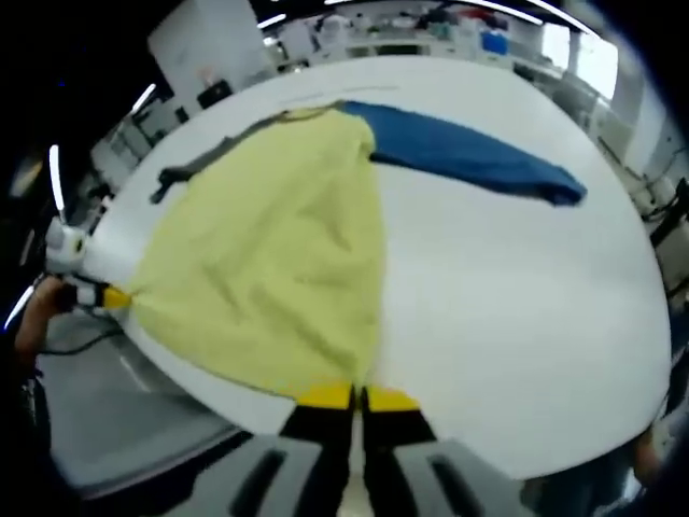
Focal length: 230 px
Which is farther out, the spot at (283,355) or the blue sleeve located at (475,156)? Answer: The blue sleeve located at (475,156)
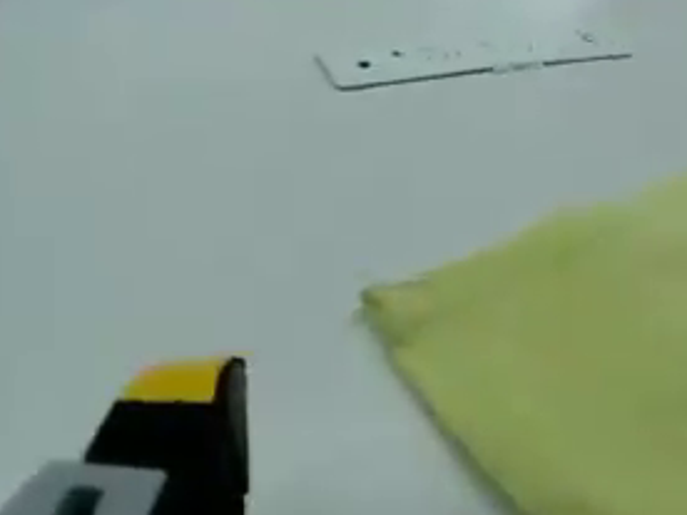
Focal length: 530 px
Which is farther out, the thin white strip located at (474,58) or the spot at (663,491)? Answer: The thin white strip located at (474,58)
